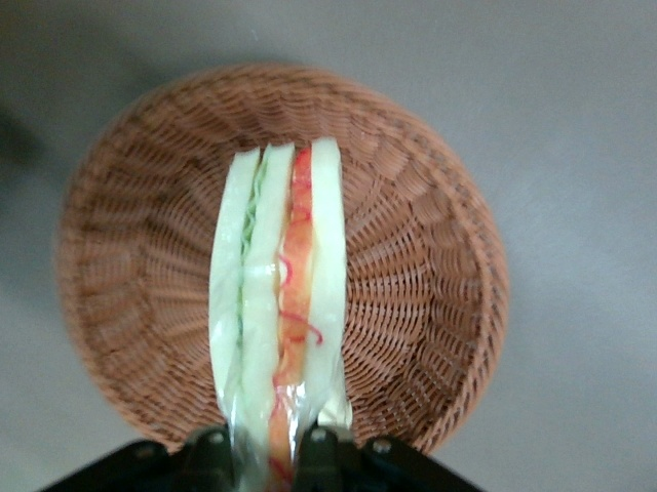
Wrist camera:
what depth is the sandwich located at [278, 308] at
11.7 cm.
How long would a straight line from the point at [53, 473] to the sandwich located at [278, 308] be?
43.1 cm
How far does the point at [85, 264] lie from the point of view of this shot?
Its depth is about 27.0 cm.
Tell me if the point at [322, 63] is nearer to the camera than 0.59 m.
yes
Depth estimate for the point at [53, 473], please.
The camera is 39.4 cm from the point at [53, 473].
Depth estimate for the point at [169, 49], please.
Approximately 27.1 cm.
